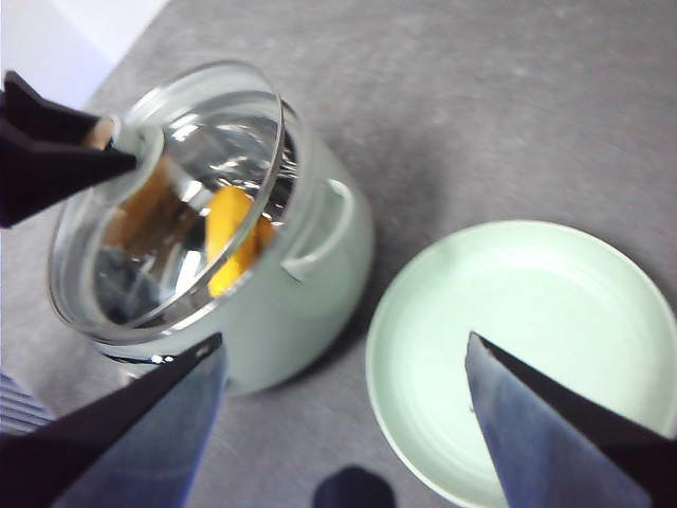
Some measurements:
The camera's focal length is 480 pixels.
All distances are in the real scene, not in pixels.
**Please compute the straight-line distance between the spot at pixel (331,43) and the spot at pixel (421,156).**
Close to 11.0 inches.

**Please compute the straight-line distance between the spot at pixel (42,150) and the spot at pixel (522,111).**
Close to 15.3 inches.

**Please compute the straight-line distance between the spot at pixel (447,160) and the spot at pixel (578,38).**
Close to 6.8 inches.

